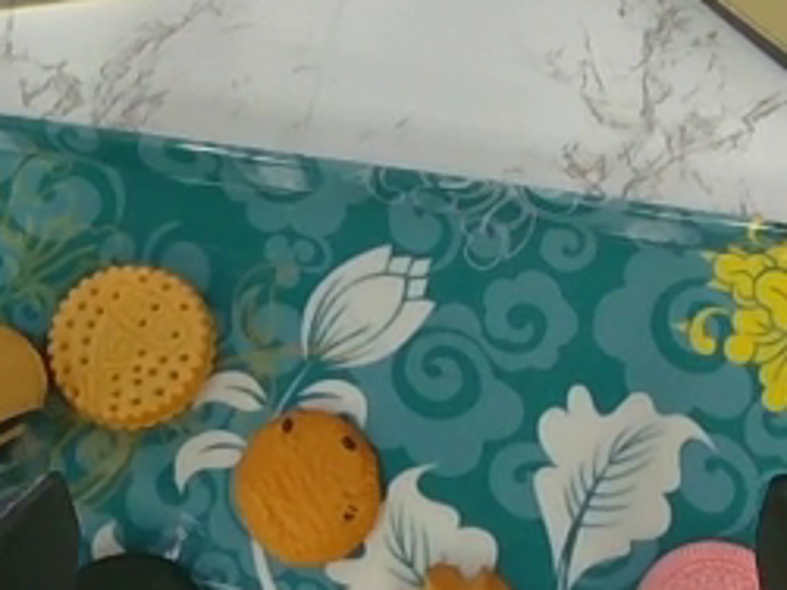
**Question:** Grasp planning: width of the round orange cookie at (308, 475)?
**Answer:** In reality, the round orange cookie at (308, 475) is 4.1 centimeters wide.

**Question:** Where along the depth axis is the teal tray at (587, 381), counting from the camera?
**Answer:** By my estimate, the teal tray at (587, 381) is 35.0 centimeters from the camera.

